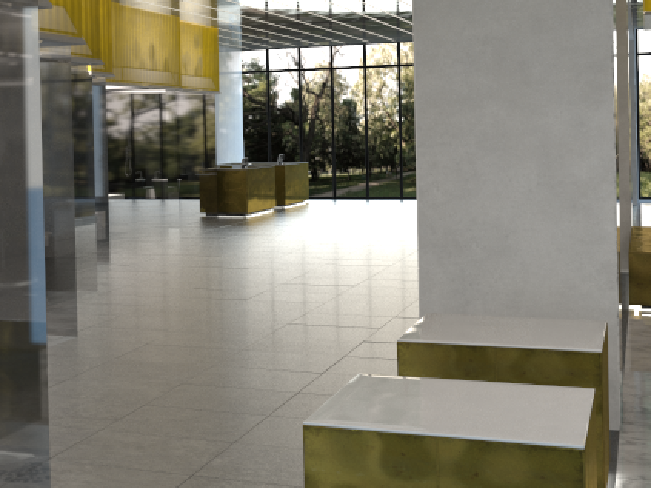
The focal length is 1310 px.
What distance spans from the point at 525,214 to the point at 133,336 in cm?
637

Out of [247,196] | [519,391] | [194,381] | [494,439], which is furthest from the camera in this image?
[247,196]

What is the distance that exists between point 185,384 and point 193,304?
6720 mm

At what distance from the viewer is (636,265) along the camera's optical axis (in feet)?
68.5

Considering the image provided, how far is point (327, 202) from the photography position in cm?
5095

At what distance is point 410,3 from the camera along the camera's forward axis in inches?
1439

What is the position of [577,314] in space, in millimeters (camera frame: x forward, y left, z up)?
(12909, -2061, -594)

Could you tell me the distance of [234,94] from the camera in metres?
52.4

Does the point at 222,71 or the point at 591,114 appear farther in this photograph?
the point at 222,71

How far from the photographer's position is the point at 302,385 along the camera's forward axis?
14470mm

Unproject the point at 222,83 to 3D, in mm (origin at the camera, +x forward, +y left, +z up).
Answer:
(50732, 3704, 5992)

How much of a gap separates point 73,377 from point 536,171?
516 centimetres

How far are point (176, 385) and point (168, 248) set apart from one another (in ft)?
55.5

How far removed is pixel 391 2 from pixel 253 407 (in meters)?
24.0

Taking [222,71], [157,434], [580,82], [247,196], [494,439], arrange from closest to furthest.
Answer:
[494,439], [157,434], [580,82], [247,196], [222,71]

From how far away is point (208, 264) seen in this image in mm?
27369

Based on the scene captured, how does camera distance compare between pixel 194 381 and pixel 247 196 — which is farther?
pixel 247 196

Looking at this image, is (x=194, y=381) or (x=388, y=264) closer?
(x=194, y=381)

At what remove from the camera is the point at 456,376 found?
32.9ft

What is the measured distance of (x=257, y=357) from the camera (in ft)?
52.9

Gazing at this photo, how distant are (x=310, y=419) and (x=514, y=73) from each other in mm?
6331

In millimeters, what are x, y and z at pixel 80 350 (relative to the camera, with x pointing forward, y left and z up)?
(16295, 2921, -1339)

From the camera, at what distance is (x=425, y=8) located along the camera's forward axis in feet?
42.4
